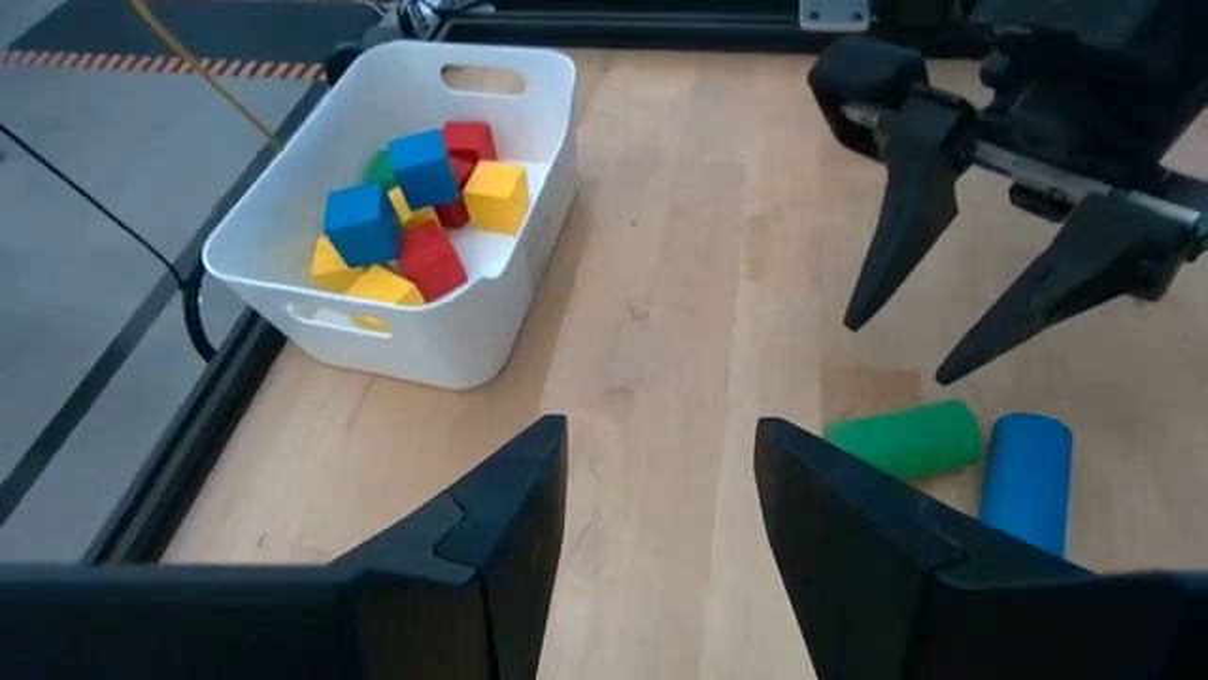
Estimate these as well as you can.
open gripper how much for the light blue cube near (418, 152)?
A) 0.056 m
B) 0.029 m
B
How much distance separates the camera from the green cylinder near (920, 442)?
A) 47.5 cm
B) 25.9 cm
B
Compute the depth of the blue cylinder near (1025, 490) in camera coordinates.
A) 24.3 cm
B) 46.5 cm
A
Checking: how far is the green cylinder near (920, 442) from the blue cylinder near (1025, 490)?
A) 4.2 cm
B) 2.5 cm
A
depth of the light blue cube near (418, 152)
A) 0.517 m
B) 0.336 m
B
